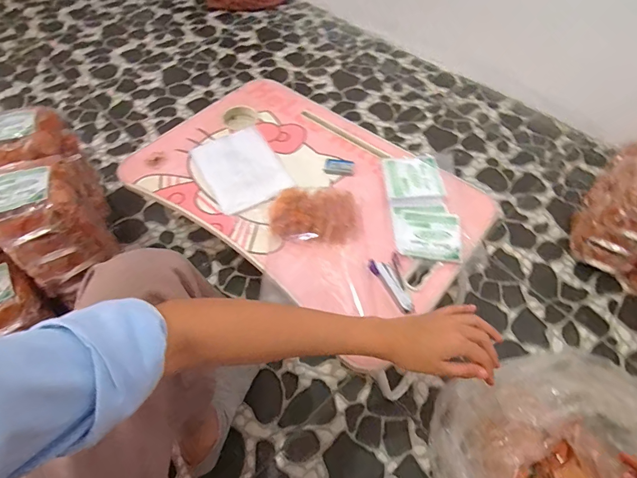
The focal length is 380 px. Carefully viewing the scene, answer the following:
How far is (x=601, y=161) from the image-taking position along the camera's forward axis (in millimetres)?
1008

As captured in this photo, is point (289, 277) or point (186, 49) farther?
point (186, 49)

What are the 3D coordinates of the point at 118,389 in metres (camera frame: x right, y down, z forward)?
(-0.127, 0.095, 0.241)

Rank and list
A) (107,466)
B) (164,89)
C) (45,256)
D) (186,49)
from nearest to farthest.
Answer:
(107,466), (45,256), (164,89), (186,49)

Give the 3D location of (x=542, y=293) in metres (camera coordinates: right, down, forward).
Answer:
(0.488, 0.118, 0.811)

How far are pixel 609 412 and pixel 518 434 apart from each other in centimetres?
13.2

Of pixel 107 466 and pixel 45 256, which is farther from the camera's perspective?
pixel 45 256

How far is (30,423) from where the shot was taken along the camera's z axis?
0.202 m

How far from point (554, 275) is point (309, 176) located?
1.956 feet

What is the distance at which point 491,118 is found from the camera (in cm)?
111.4

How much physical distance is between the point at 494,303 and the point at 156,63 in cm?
122.2

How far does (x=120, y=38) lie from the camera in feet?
4.157

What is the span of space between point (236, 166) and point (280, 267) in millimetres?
215

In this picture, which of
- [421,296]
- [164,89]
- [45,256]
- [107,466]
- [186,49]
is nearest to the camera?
[107,466]

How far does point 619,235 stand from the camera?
2.460ft

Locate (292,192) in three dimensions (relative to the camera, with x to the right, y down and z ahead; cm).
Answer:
(-4.0, -7.2, 58.8)

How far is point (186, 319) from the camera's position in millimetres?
303

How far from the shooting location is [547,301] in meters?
0.799

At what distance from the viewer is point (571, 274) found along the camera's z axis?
83.3cm

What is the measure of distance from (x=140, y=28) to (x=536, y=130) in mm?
1322

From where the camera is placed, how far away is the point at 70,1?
1.343 m

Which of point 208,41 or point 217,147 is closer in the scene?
point 217,147

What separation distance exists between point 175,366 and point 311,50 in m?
1.263
